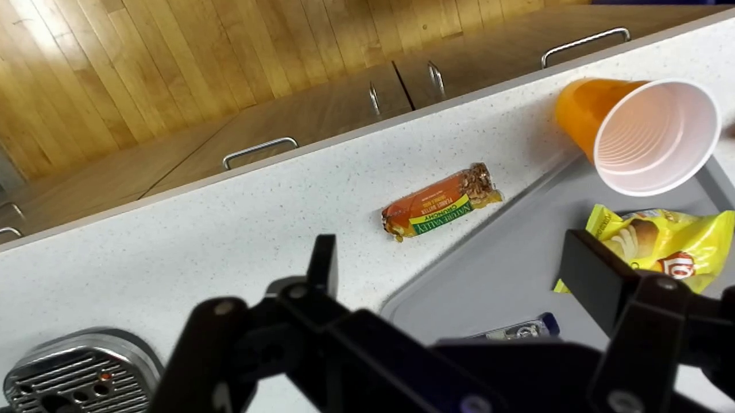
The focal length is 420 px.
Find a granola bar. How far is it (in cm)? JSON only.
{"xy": [440, 203], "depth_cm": 44.0}
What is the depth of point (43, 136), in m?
1.340
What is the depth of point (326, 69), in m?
1.255
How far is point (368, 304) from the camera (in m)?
0.527
